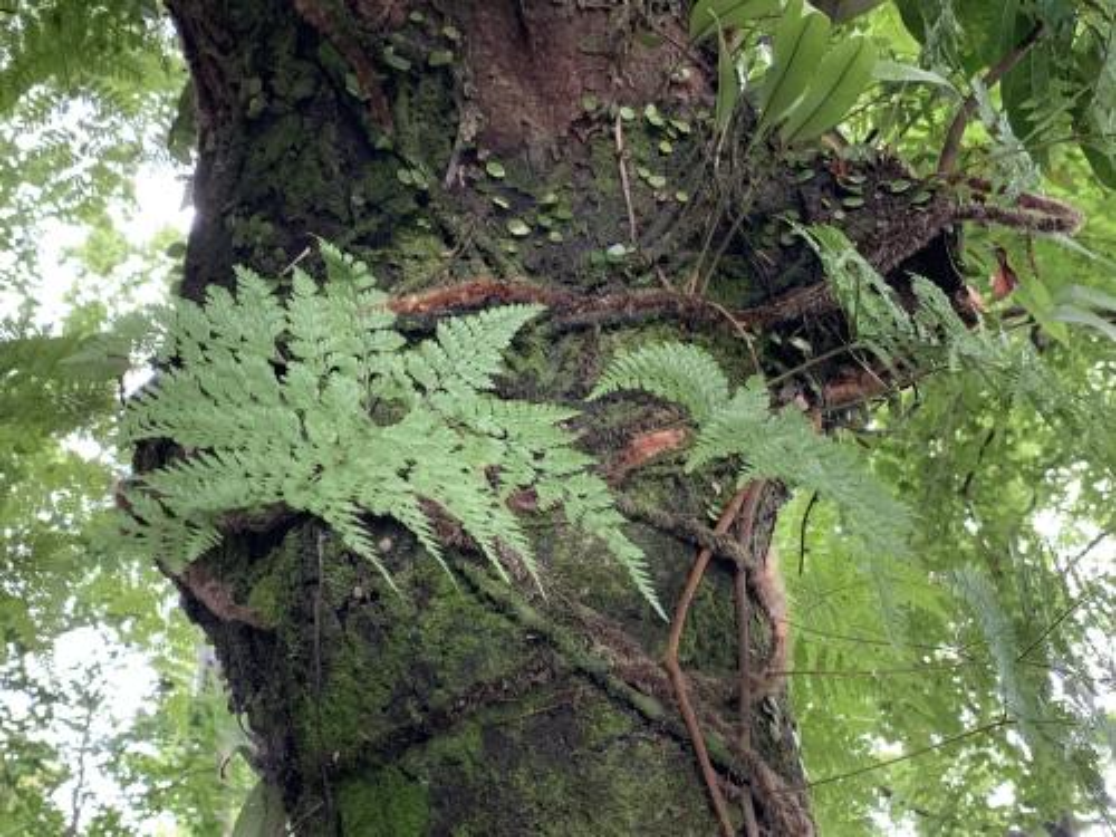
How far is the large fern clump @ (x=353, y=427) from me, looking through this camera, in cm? 108.6 cm.
